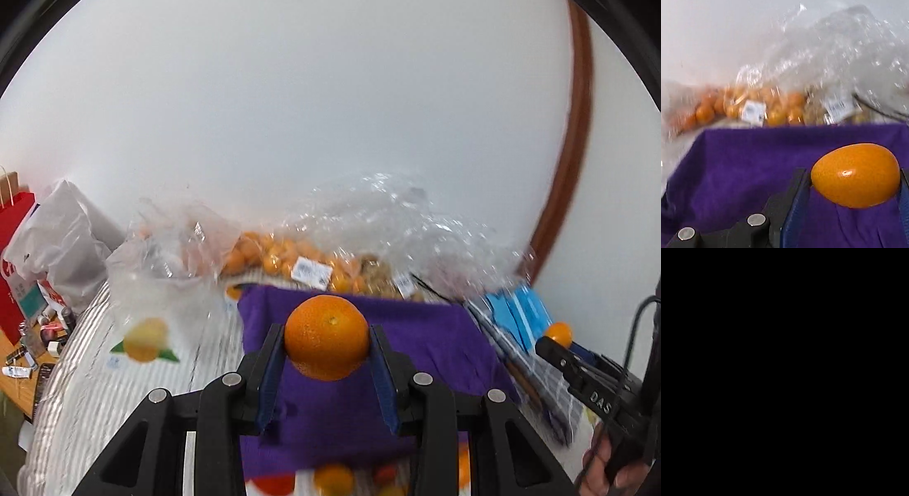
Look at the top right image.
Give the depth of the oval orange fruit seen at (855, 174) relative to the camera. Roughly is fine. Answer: It's 9 centimetres away.
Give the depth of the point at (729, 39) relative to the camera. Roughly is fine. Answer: It's 48 centimetres away.
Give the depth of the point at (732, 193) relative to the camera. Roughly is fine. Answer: It's 32 centimetres away.
